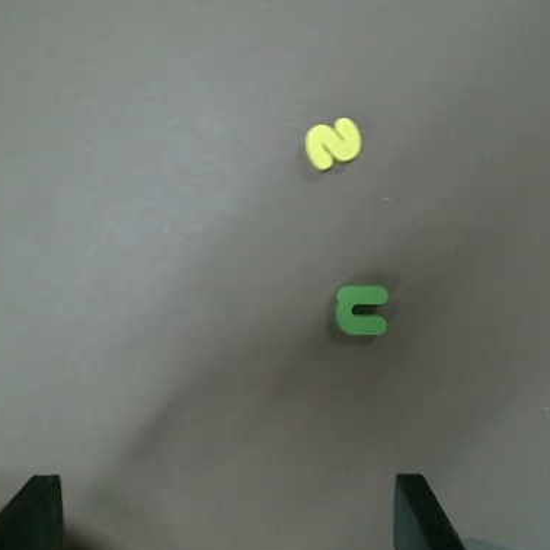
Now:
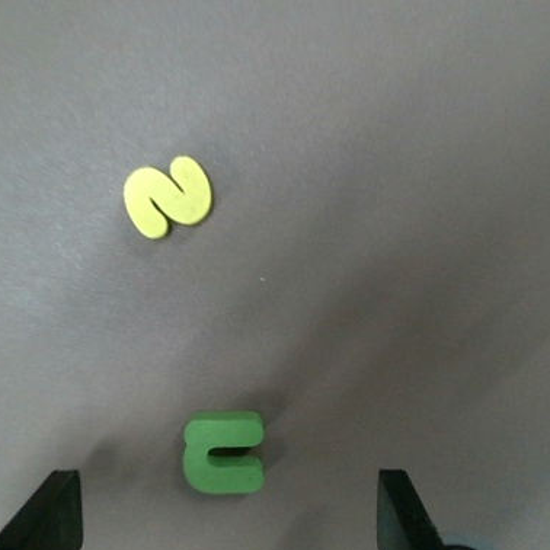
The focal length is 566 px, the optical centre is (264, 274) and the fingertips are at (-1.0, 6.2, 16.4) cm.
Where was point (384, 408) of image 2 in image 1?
[464, 286]
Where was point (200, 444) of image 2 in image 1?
[347, 301]
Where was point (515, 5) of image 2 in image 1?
out of view
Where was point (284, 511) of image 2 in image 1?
[398, 350]
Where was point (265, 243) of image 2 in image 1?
[391, 175]
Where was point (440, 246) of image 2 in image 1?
[501, 180]
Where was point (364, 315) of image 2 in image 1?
[451, 224]
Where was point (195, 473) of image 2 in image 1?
[344, 320]
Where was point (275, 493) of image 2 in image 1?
[394, 337]
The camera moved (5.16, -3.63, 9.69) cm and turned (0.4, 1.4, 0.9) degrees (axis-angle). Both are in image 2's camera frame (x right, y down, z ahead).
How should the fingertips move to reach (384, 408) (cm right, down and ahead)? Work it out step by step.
Match in image 1: (464, 286)
Lens distortion: small
With the camera's turn undone = (464, 286) rotated by (-0.4, -1.4, -0.9) degrees = (449, 287)
Parallax in y = 287 − 408 = -121 px
Pixels from centre = 287 − 274 = 13 px
Depth = (focal length × move down − pixels from centre × move ahead) / parallax = (566 × (-3.63) − 13 × 9.69) / (-121) = (-2054.58 − 125.97) / (-121) = -2180.55 / (-121) = 18.0 cm
Right of the camera = (x − centre x) × depth / focal length = (384 − 264) × 18.0 / 566 = 3.8 cm
Down from the camera = (y − centre y) × depth / focal length = (408 − 274) × 18.0 / 566 = 4.3 cm
Offset = (right, down, depth) − fingertips = (3.8, 4.3, 18.0) − (-1.0, 6.2, 16.4) = (4.8, -1.9, 1.6) cm
Between the fingers? no
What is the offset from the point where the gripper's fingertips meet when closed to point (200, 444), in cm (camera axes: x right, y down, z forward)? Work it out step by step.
Match in image 1: (347, 301)
Lens distortion: small
With the camera's turn undone = (347, 301) rotated by (-0.4, -1.4, -0.9) degrees = (333, 304)
Parallax in y = 304 − 444 = -140 px
Pixels from centre = 304 − 274 = 30 px
Depth = (focal length × move down − pixels from centre × move ahead) / parallax = (566 × (-3.63) − 30 × 9.69) / (-140) = (-2054.58 − 290.7) / (-140) = -2345.28 / (-140) = 16.8 cm
Right of the camera = (x − centre x) × depth / focal length = (200 − 264) × 16.8 / 566 = -1.9 cm
Down from the camera = (y − centre y) × depth / focal length = (444 − 274) × 16.8 / 566 = 5.0 cm
Offset = (right, down, depth) − fingertips = (-1.9, 5.0, 16.8) − (-1.0, 6.2, 16.4) = (-0.9, -1.2, 0.4) cm
Between the fingers? maybe
